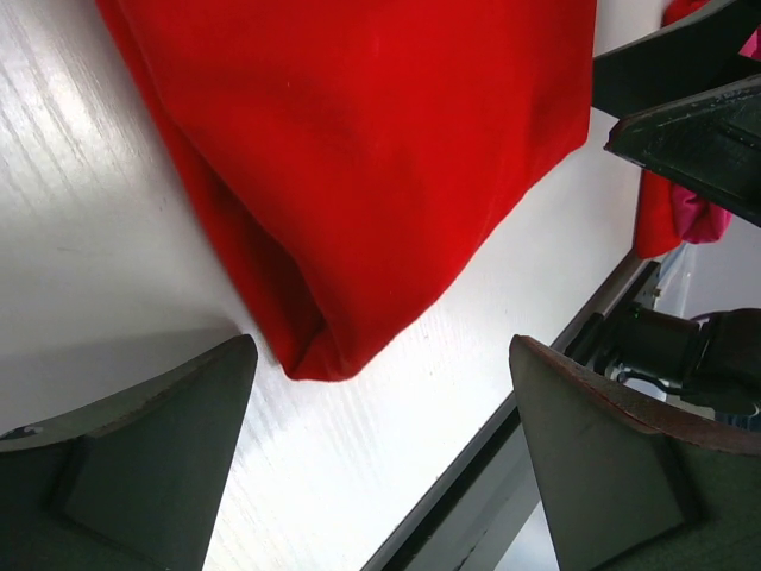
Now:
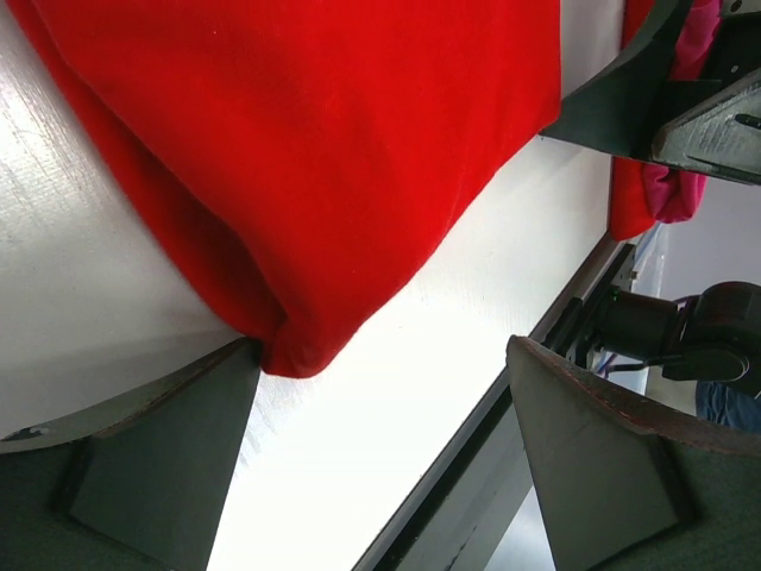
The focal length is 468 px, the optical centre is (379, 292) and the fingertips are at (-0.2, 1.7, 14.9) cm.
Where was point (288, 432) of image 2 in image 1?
[314, 431]
